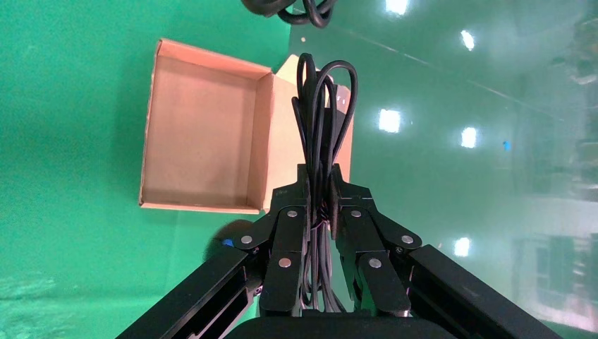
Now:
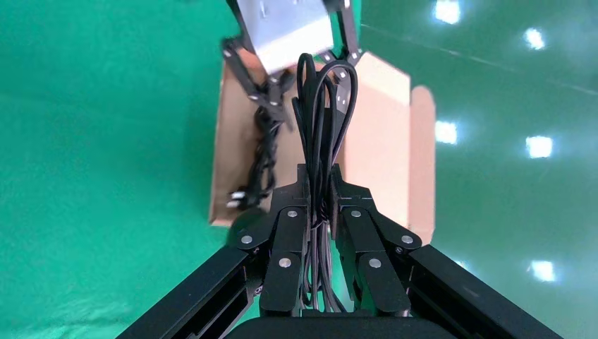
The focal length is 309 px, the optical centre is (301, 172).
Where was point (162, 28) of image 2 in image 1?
[89, 13]
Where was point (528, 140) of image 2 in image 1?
[449, 134]
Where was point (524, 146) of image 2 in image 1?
[444, 139]
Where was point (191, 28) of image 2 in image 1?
[121, 14]
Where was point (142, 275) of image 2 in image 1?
[70, 257]
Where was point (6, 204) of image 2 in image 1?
out of view
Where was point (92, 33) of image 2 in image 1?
[7, 12]
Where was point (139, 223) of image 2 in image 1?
[67, 207]
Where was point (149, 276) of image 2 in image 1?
[78, 257]
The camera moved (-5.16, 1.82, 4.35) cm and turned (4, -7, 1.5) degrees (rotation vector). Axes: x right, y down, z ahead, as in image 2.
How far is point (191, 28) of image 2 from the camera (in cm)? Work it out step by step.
Same point in image 1: (121, 14)
Lens distortion: small
Without the rotation = (121, 14) rotated by (-4, 7, -1.5) degrees = (170, 52)
Parallax in y = 52 − 28 = 24 px
Pixels from centre = 52 − 172 = -120 px
Depth = (focal length × move down − pixels from centre × move ahead) ÷ parallax = (309 × 1.82 − (-120) × 4.35) ÷ 24 = (562.38 − (-522)) ÷ 24 = 1084.38 ÷ 24 = 45.2 cm
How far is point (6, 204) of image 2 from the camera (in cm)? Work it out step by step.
Same point in image 1: out of view, so can't triangulate
Depth ≈ 34.9 cm
